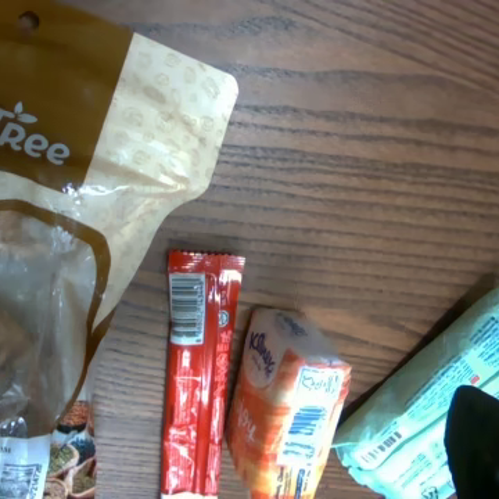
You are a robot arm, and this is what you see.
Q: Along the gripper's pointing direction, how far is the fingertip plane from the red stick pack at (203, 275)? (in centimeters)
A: 10.1 centimeters
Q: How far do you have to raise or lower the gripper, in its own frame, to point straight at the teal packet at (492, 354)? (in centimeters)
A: down by 7.3 centimeters
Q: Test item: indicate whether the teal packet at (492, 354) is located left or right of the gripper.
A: right
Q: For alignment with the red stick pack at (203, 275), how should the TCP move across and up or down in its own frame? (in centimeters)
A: left by 0.1 centimeters; down by 2.4 centimeters
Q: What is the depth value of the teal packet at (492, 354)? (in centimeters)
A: 22.4 centimeters
